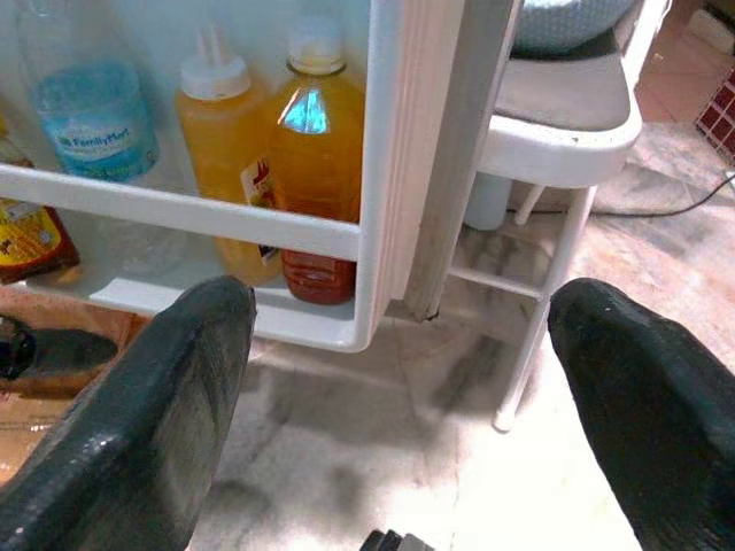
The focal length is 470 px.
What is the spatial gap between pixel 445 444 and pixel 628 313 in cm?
60.6

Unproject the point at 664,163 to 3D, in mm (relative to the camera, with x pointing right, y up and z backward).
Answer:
(685, 244, -1056)

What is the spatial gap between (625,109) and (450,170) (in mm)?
165

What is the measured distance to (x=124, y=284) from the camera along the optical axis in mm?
378

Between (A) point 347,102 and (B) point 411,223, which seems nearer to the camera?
(A) point 347,102

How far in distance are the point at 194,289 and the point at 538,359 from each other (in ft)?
2.37

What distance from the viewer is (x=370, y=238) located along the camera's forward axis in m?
0.26

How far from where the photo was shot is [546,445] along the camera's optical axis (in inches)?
25.18

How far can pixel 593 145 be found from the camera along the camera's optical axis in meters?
0.34

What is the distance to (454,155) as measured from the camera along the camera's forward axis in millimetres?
314

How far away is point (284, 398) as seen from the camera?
65.8cm

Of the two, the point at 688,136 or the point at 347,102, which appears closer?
the point at 347,102

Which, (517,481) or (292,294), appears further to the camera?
(517,481)

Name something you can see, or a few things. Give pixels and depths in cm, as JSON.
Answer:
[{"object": "orange bottle", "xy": [316, 150], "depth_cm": 26.5}]

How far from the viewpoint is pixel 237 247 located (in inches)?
13.90

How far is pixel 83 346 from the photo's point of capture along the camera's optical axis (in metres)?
0.57

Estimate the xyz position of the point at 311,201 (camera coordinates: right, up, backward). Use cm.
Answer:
(-3.4, 4.3, -28.9)

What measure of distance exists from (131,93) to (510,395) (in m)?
0.57
